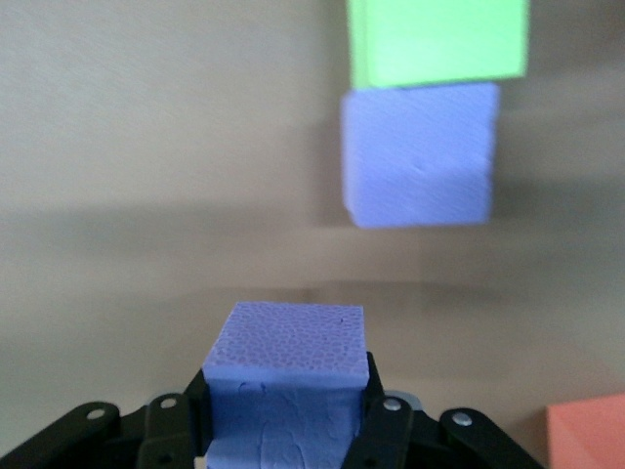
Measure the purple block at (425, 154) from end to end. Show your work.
True size: about 6.4 cm
Opposite edges: (343, 158), (492, 152)
Size in the image = sqrt((492 - 343)^2 + (158 - 152)^2) = 149 px
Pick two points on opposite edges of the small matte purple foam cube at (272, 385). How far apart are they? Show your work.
True size: about 5.4 cm
Opposite edges: (209, 385), (365, 385)
Size in the image = 365 - 209 = 156 px
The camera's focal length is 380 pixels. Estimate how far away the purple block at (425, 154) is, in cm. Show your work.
Depth = focal length * true size / size in the image = 380 * 6.4 / 149 = 16.3 cm
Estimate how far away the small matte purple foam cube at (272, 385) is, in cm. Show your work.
Depth = focal length * true size / size in the image = 380 * 5.4 / 156 = 13.2 cm
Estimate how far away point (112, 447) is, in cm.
10.3
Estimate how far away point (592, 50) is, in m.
0.20
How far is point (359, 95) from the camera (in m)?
0.15
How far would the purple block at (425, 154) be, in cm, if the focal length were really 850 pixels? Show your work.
Depth = focal length * true size / size in the image = 850 * 6.4 / 149 = 36.5 cm
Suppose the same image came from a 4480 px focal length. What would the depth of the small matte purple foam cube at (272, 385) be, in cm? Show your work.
Depth = focal length * true size / size in the image = 4480 * 5.4 / 156 = 155.1 cm
